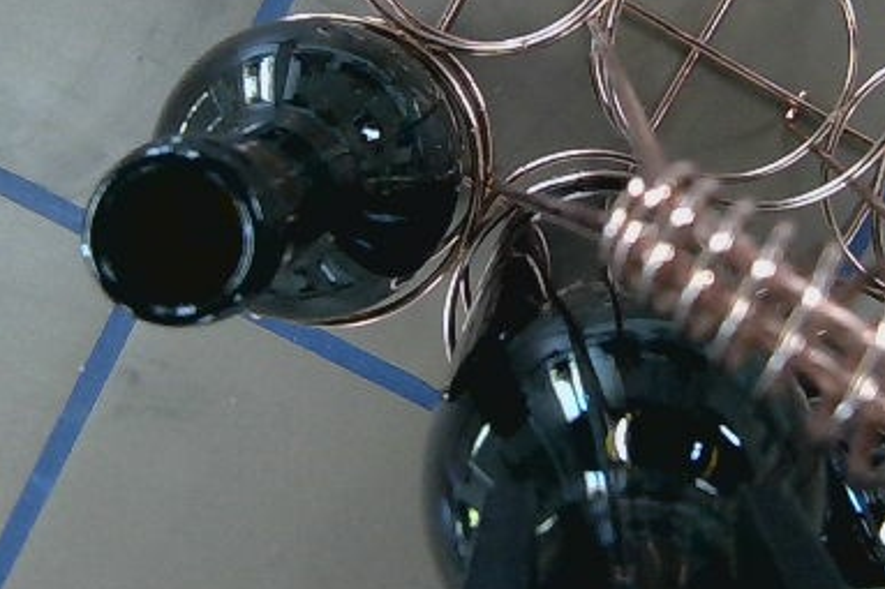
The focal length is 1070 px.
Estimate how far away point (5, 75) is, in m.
0.403
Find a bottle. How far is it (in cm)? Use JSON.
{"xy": [303, 188], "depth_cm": 18.3}
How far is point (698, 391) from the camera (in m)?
0.182
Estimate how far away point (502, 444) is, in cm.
18.5
